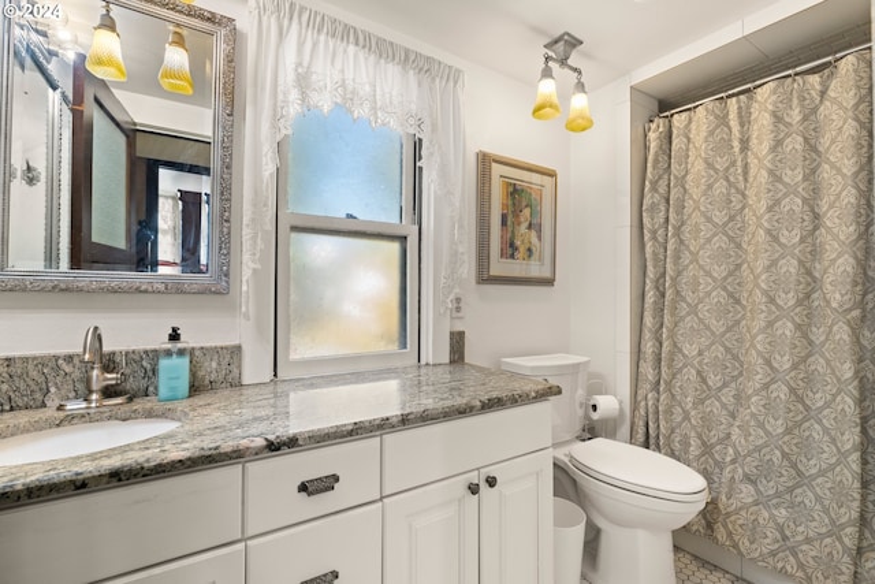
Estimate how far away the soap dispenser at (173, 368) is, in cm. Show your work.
Endpoints: (175, 326), (173, 401)
Real size ~ 21.4 cm
Apparent size = sqrt((175 - 173)**2 + (401 - 326)**2) = 75 px
Focal length ~ 390 px
Distance = focal length * real size / apparent size = 390 * 21.4 / 75 = 111.3 cm
